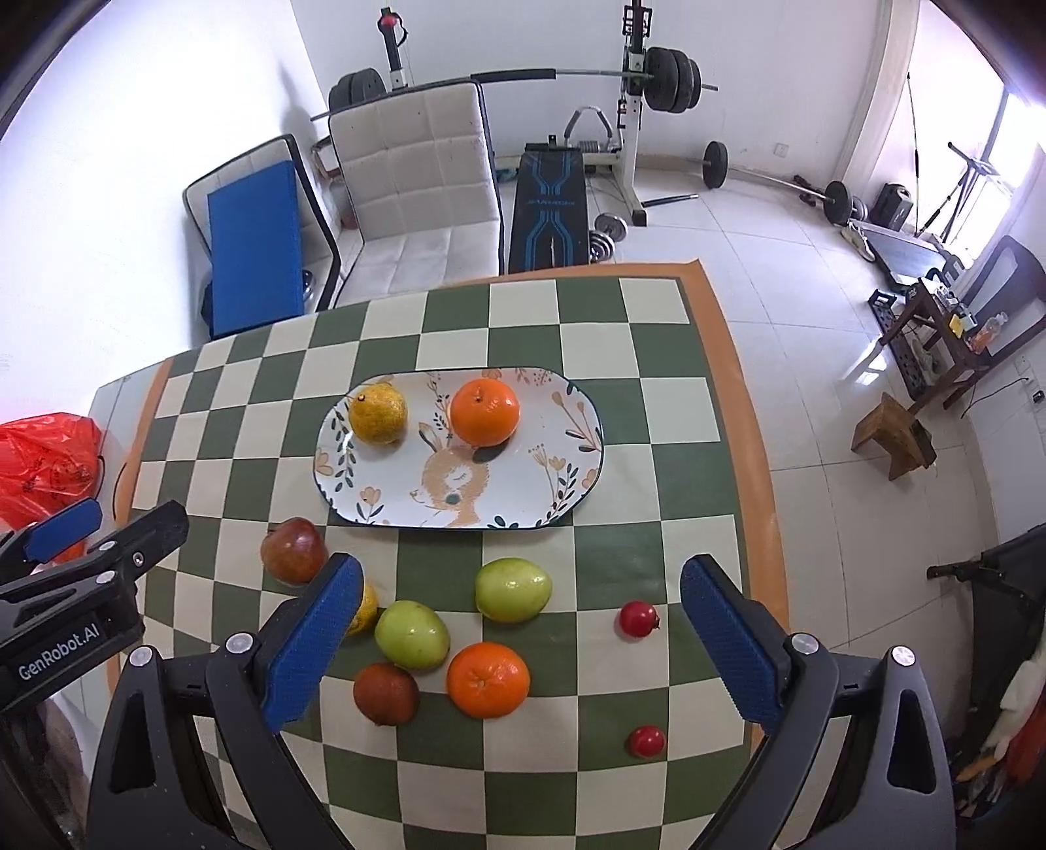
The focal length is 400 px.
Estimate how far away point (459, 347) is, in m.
0.432
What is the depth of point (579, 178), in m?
1.410
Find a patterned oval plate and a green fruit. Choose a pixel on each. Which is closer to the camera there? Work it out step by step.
Patterned oval plate: at (426, 479), depth ≈ 36.5 cm
Green fruit: at (514, 588), depth ≈ 28.4 cm
Compare the depths: 28.4 < 36.5
Closer: green fruit
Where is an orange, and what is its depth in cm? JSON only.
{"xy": [488, 680], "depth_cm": 25.6}
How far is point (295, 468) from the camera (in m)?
0.389
